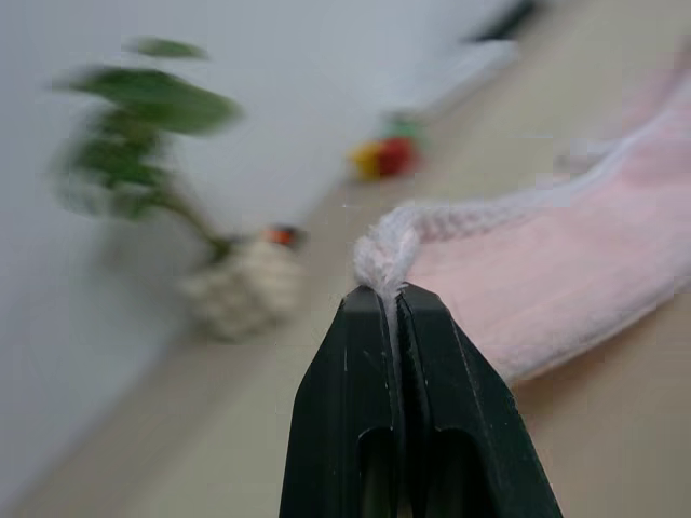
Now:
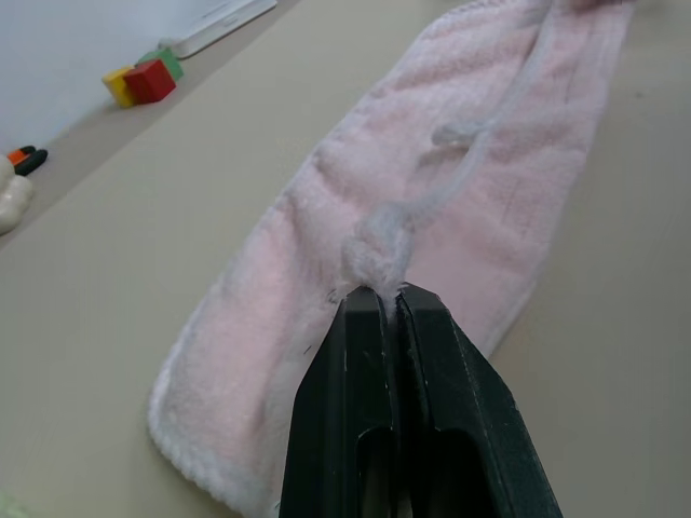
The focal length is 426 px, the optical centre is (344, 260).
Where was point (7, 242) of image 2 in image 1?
[285, 329]
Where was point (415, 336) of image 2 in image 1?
on the gripper
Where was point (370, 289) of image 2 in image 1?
on the gripper
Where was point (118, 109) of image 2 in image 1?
[361, 183]
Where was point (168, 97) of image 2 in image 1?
[418, 171]
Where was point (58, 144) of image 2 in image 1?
[311, 218]
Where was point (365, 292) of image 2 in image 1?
on the gripper
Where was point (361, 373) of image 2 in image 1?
on the gripper
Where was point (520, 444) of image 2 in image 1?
on the gripper
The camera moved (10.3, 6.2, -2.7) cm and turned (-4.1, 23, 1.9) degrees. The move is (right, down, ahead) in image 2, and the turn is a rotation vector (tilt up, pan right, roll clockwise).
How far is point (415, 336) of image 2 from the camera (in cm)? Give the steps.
In image 1: it moves with the camera, so can't triangulate
Estimated depth ≈ 7.0 cm
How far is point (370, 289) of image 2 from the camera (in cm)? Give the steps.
In image 1: it moves with the camera, so can't triangulate
Estimated depth ≈ 8.7 cm
